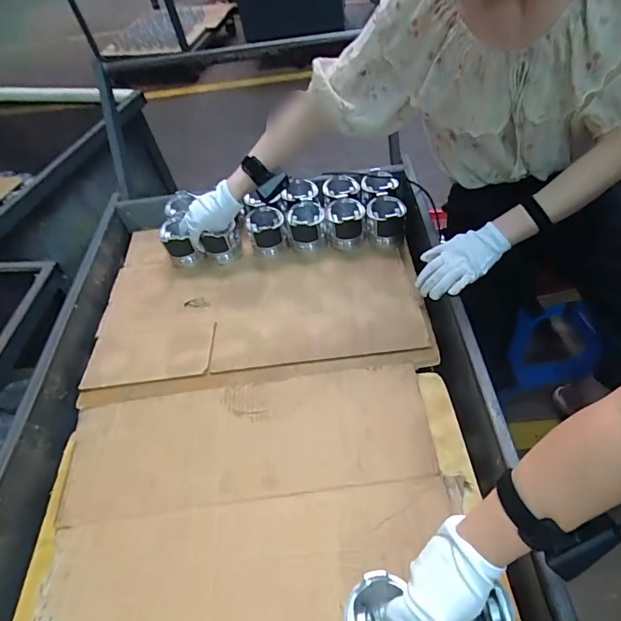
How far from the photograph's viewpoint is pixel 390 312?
2.760 ft

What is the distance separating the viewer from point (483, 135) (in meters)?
0.805

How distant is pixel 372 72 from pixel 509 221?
384mm

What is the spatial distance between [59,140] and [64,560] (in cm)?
163.6

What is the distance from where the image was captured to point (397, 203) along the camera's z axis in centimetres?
96.8

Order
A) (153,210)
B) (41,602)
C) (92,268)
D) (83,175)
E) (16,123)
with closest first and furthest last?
(41,602) < (92,268) < (153,210) < (83,175) < (16,123)

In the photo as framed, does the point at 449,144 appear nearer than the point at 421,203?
Yes

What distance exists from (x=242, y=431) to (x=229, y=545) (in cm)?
17.0

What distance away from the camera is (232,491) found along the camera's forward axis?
64.6cm

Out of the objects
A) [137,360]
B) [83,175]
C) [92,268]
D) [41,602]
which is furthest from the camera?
[83,175]

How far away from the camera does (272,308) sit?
2.885 feet

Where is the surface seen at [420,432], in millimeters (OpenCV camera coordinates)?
(174, 194, 661)

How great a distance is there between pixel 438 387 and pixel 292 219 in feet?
1.584

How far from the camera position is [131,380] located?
80.4cm

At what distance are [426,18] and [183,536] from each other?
937 millimetres

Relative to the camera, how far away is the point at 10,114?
67.75 inches

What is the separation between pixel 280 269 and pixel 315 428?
39.8cm

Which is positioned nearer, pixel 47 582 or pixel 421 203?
pixel 47 582

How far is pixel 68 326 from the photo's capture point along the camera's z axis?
0.848 metres

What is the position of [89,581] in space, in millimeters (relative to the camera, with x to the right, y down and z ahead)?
(-297, 369, 592)

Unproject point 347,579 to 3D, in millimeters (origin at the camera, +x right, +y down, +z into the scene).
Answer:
(49, 352, 545)

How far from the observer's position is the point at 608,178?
70.9 cm

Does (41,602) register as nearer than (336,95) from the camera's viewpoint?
Yes
